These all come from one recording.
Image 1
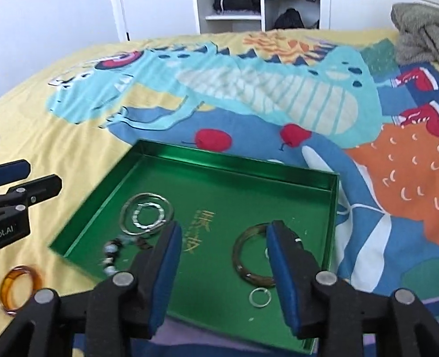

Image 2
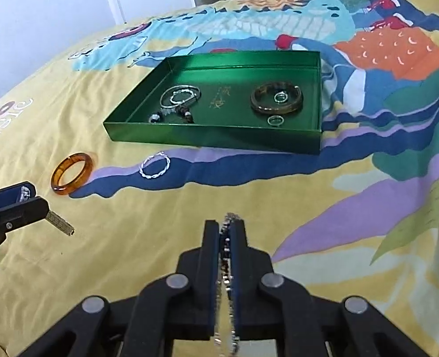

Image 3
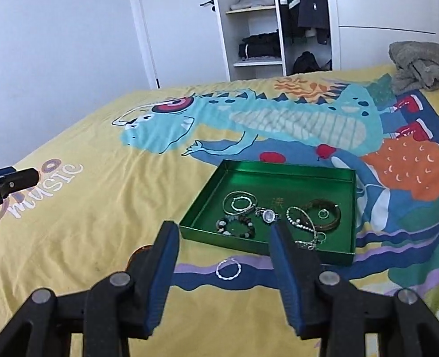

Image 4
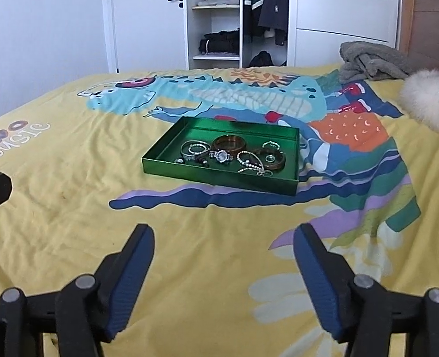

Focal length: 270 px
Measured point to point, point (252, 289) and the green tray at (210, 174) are 0.237 meters apart.
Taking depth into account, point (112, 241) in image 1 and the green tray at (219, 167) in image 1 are 0.178 meters apart.
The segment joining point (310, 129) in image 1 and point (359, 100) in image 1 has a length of 0.173 meters.
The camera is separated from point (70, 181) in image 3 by 0.731 meters.
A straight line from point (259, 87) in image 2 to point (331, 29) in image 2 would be 0.327 meters long.
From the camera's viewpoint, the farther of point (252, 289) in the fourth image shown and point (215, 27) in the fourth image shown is point (215, 27) in the fourth image shown.
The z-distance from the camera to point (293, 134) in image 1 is 0.407 meters.
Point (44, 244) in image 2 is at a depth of 0.281 meters.
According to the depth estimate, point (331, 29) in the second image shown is 0.530 meters from the camera.
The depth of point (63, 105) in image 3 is 1.833 meters.
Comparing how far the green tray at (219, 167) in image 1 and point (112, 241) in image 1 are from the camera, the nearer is point (112, 241) in image 1.
